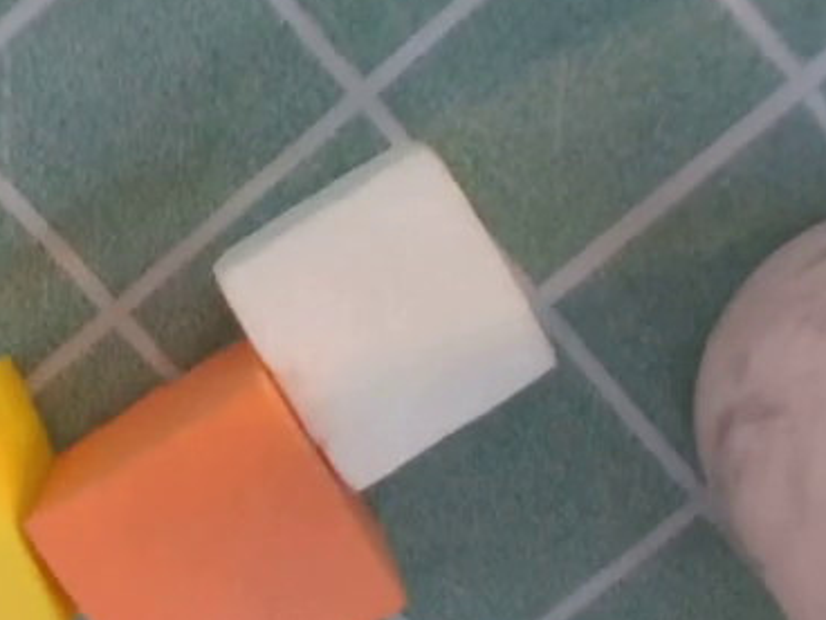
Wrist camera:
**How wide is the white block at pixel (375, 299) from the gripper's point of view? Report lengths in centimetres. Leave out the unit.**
3.2

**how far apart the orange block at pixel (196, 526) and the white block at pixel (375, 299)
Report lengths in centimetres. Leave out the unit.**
3.6

